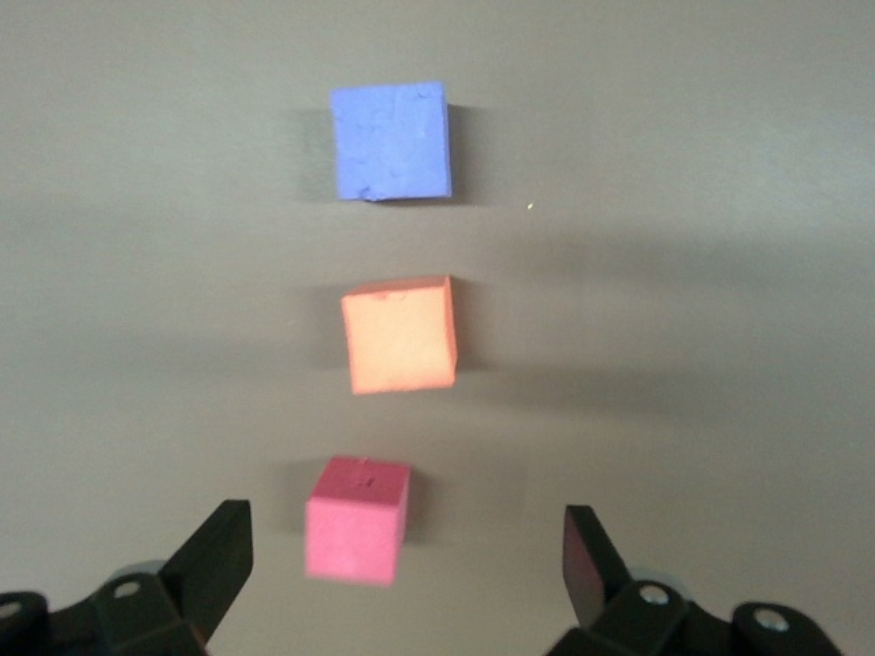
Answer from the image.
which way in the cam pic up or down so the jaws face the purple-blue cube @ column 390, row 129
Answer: up
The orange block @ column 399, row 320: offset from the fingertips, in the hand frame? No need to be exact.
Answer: left 15 millimetres, then up 57 millimetres, then forward 155 millimetres
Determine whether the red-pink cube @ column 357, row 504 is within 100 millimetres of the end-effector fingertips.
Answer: no
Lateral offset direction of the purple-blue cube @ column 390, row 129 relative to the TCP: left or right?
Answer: left
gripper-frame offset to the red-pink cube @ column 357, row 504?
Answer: left 45 millimetres, then down 66 millimetres, then forward 178 millimetres
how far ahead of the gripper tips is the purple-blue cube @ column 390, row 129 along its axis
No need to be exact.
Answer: approximately 137 millimetres
